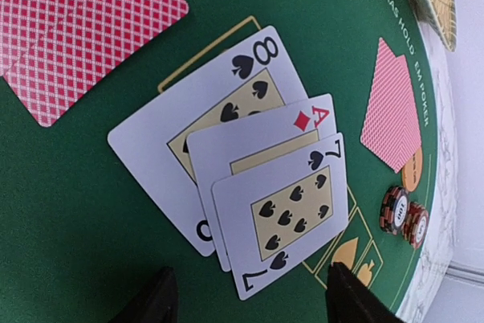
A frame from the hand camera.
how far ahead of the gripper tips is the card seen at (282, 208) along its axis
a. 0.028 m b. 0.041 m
b.
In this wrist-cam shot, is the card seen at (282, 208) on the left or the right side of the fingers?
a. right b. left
a.
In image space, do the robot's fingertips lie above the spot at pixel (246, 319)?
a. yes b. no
a.
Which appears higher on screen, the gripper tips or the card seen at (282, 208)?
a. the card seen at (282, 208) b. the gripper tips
a.
